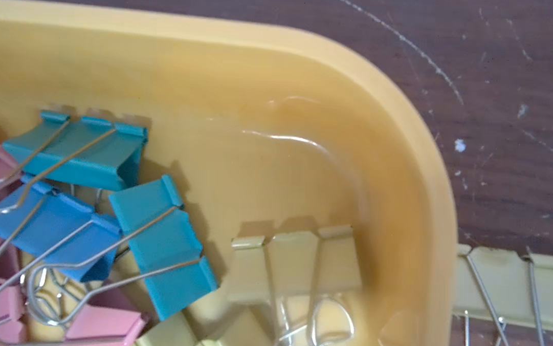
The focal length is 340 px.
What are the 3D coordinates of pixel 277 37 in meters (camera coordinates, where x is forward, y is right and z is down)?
(0.091, 0.000, -0.033)

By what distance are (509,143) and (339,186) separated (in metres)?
0.07

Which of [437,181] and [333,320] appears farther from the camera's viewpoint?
[333,320]

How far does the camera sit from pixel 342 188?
148 mm

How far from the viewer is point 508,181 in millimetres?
143

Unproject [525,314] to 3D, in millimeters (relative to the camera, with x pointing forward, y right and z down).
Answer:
(125, 93, 49)

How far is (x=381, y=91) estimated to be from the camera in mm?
87

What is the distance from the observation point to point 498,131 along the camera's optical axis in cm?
14.5

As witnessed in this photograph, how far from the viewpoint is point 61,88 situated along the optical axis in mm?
159

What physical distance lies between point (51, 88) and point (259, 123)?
9.7 centimetres

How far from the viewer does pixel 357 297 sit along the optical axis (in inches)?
5.60

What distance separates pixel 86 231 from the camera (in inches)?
5.95

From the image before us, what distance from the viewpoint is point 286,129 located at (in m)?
0.15

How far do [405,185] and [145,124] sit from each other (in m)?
0.12

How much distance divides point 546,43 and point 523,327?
0.11 m

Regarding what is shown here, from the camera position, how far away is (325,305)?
145 mm

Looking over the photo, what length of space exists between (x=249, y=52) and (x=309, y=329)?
10.6 cm

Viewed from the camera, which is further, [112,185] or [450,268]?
[112,185]

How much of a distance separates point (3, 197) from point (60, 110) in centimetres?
4.5

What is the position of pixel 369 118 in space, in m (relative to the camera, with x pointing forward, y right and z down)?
(0.098, 0.027, -0.014)

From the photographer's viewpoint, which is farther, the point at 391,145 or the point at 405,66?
the point at 405,66
